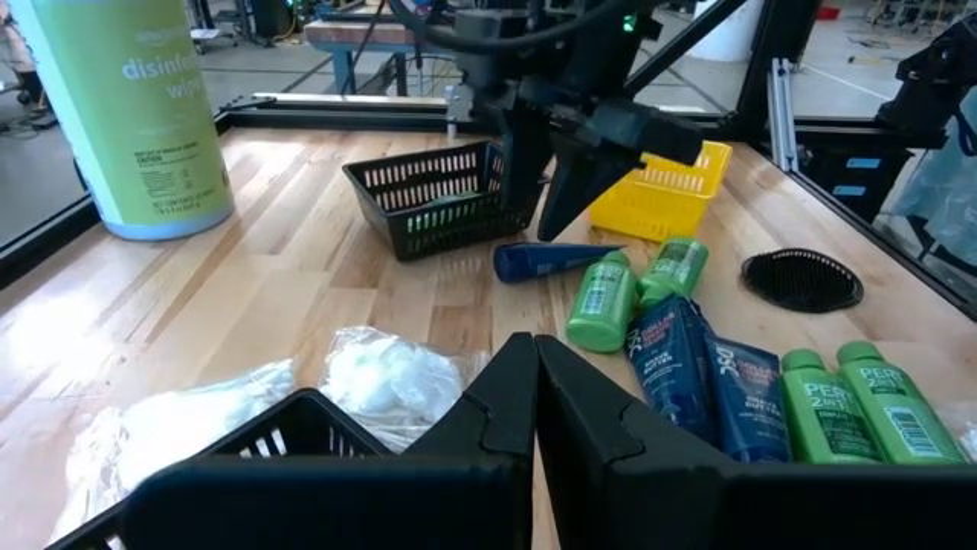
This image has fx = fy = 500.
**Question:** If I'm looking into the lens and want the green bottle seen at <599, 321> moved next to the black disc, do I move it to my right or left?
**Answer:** left

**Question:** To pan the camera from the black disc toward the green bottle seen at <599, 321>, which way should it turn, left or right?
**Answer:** left

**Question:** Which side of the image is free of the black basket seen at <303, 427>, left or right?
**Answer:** right

